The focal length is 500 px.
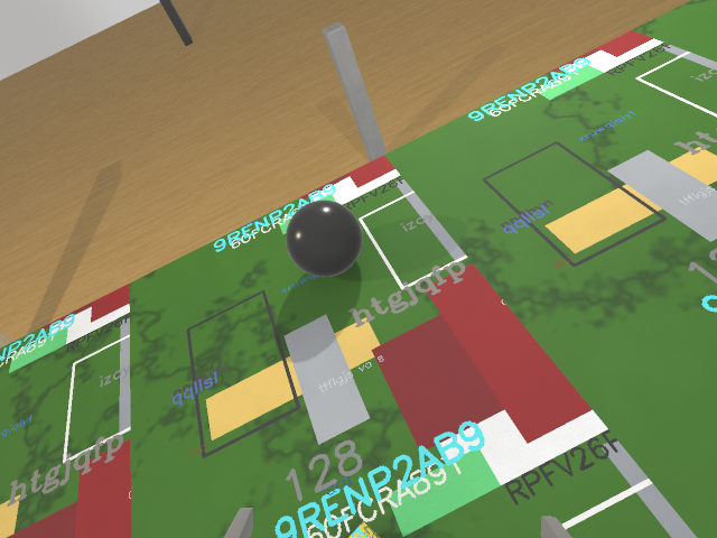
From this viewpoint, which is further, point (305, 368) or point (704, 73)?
point (704, 73)

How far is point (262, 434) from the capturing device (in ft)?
0.77

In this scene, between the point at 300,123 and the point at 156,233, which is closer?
the point at 156,233

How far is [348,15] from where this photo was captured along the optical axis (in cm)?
240.7

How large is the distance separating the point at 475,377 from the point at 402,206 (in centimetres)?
12.7

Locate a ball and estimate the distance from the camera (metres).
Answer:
[324,238], 0.257 metres

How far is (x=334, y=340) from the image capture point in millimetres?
257

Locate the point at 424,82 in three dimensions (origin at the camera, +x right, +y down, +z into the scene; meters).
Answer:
(0.231, -0.659, 1.761)

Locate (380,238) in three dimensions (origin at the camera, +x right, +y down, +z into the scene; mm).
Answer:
(13, -18, 296)

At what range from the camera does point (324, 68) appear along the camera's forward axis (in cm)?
209.4

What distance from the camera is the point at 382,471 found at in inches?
8.04

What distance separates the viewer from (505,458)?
192 mm

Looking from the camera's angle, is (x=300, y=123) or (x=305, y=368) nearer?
(x=305, y=368)

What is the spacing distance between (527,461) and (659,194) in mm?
155

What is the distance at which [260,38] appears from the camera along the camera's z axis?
8.464 ft

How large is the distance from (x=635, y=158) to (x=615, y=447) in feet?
0.54

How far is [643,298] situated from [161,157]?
208.5 cm

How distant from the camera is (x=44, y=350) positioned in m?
0.33
